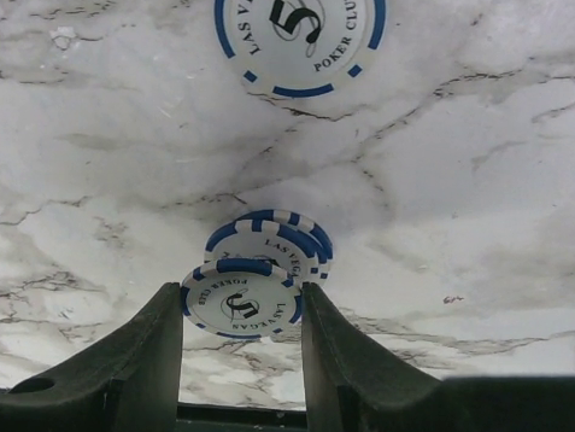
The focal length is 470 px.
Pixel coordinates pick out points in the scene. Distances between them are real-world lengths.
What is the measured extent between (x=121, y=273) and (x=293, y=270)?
7.5 centimetres

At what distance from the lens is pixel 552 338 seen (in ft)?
0.639

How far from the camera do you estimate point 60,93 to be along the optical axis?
0.439 ft

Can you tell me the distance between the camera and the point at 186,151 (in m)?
0.145

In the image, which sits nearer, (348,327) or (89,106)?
(348,327)

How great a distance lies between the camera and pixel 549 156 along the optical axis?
135 mm

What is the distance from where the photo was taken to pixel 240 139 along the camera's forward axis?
14.0 cm

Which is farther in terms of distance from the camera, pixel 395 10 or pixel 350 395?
pixel 395 10

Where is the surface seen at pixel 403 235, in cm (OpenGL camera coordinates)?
(3.9, -0.7, -16.2)

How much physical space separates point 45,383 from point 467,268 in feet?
0.466

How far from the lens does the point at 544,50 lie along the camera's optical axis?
4.53 inches

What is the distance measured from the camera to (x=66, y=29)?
0.121m

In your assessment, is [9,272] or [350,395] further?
[9,272]

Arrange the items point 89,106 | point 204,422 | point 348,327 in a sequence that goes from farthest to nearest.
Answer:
point 204,422 > point 89,106 > point 348,327

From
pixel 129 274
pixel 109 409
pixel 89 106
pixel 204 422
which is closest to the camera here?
pixel 109 409

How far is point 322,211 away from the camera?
15.7 centimetres

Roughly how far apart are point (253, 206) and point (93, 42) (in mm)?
68

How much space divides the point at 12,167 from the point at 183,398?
0.170 metres

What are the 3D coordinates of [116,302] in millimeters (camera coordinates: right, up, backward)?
(-76, -38, -206)

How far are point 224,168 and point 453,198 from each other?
0.235ft

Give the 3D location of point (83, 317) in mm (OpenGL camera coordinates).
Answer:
(-97, -48, -218)

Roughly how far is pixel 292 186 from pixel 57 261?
107mm

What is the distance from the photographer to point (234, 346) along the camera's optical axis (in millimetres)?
223
